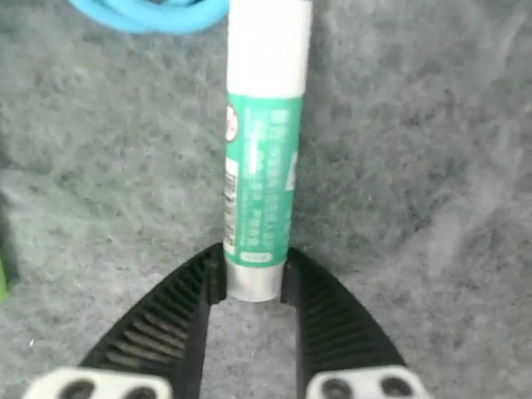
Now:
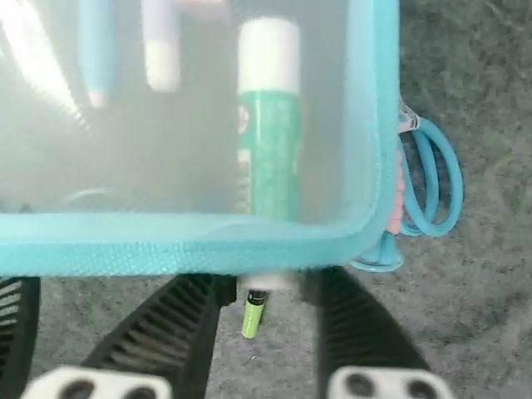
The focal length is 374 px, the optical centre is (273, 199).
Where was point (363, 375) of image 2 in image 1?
on the gripper
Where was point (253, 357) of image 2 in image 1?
[31, 338]
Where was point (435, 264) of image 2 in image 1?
hidden
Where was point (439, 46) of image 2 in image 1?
out of view
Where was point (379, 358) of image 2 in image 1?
on the gripper
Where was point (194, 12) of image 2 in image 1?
out of view
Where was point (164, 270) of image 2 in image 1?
moved
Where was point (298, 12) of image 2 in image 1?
out of view
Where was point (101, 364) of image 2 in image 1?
on the gripper
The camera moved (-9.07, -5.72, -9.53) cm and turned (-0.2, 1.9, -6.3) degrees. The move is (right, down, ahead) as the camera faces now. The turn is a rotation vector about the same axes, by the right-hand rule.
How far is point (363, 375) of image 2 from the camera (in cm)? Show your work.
Same point in image 1: it moves with the camera, so can't triangulate
Depth ≈ 7.6 cm
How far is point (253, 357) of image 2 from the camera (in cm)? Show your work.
Same point in image 1: (31, 338)
Lens distortion: small
Without the rotation = (31, 338) rotated by (0.2, -1.9, 6.3) degrees = (-1, 311)
Shift in x = -1 - 253 = -254 px
Pixels from centre = -1 - 273 = -274 px
Depth = (focal length * move right - pixels from centre * move ahead) / shift = (374 * (-9.07) - (-274) * (-9.53)) / (-254) = (-3392.18 - 2611.22) / (-254) = -6003.4 / (-254) = 23.6 cm
